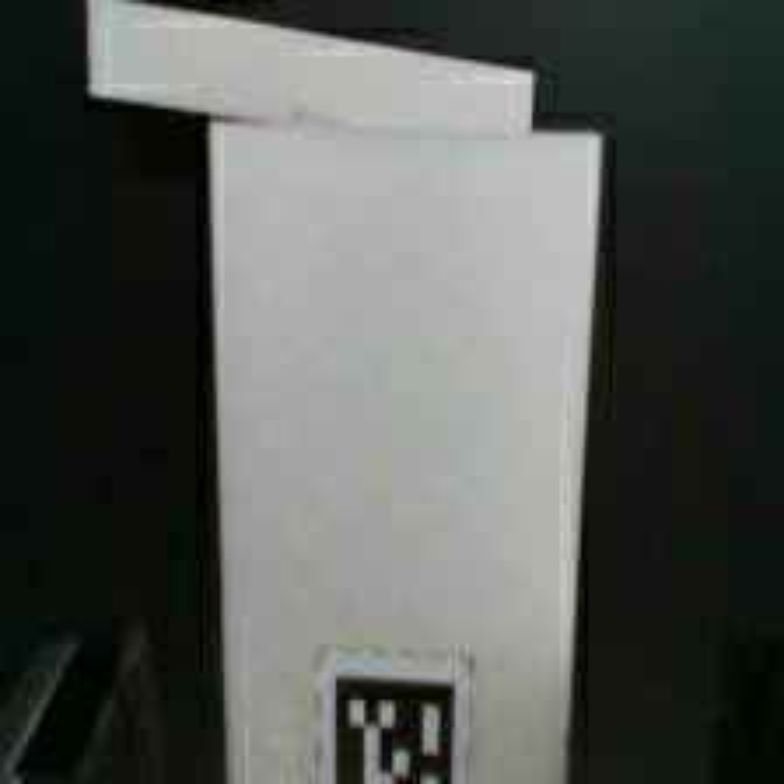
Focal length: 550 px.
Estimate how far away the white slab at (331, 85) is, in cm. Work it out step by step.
Real size ≈ 17.0 cm
Opposite edges: (89, 45), (531, 118)
Size in pixels = sqrt((531 - 89)^2 + (118 - 45)^2) = 448 px
Depth = focal length * real size / size in pixels = 550 * 17.0 / 448 = 20.9 cm
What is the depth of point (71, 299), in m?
0.244
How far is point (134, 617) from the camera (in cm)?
26.4
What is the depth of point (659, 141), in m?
0.252
